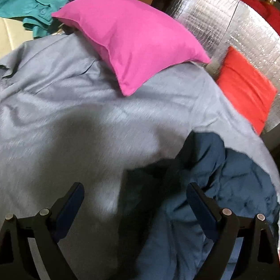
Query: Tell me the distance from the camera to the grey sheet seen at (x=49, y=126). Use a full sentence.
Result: The picture puts the grey sheet seen at (x=49, y=126) at a depth of 18.4 centimetres.
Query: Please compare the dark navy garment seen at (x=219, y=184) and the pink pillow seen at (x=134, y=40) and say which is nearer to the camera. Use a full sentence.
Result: The dark navy garment seen at (x=219, y=184) and the pink pillow seen at (x=134, y=40) differ in depth, and the closer of them is the dark navy garment.
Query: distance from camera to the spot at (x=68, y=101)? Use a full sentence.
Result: From where the picture was taken, the spot at (x=68, y=101) is about 22.7 centimetres away.
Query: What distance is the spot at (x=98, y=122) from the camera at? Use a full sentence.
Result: Along the camera's viewing axis, the spot at (x=98, y=122) is 21.8 centimetres out.
